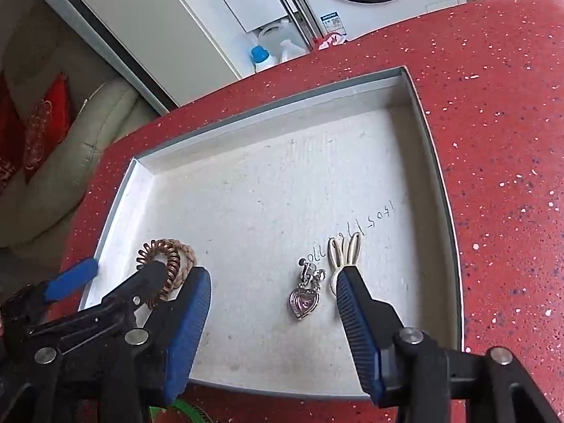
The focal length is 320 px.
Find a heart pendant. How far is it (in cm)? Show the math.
Position in the image: (305, 299)
Endpoints: (298, 319), (314, 263)
Apparent span = sqrt((314 - 298)^2 + (319 - 263)^2) = 58 px
Actual span: about 3.5 cm
Distance = focal length * actual span / apparent span = 320 * 3.5 / 58 = 19.3 cm
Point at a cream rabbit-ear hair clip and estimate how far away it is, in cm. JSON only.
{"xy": [345, 255], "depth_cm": 18.4}
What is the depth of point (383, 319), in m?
0.086
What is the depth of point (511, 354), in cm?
6.1
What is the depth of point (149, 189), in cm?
34.1
